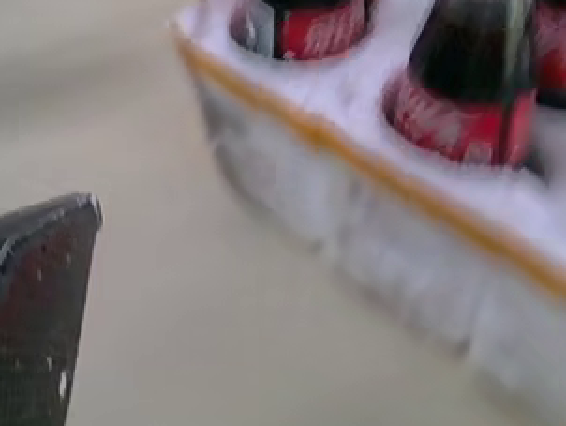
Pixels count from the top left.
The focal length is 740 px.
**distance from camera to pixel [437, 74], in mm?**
264 millimeters

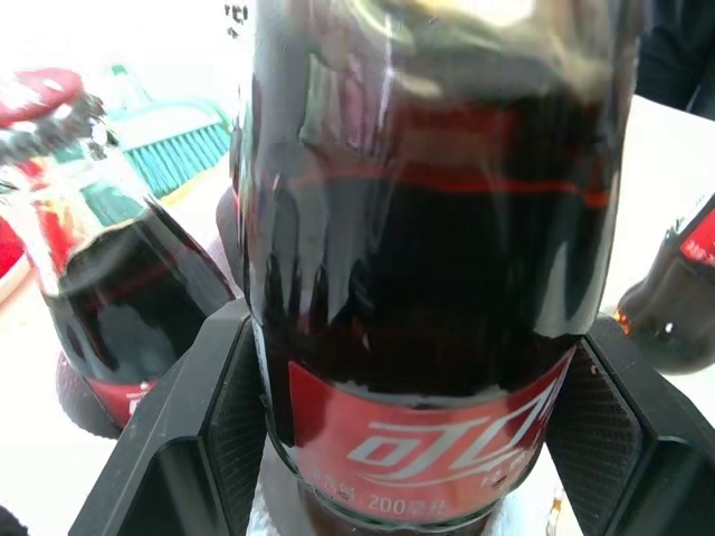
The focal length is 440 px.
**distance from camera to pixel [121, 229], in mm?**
122 millimeters

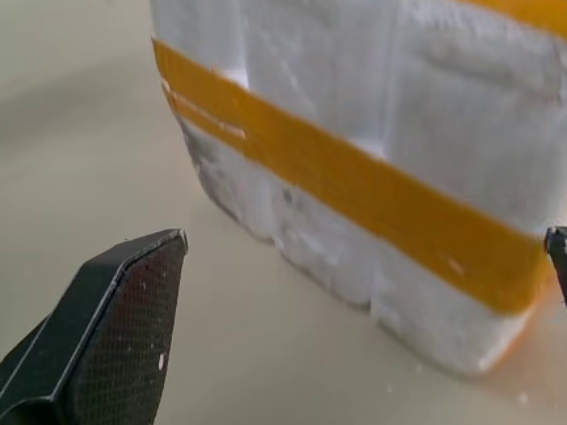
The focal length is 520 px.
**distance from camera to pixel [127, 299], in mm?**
74 millimeters

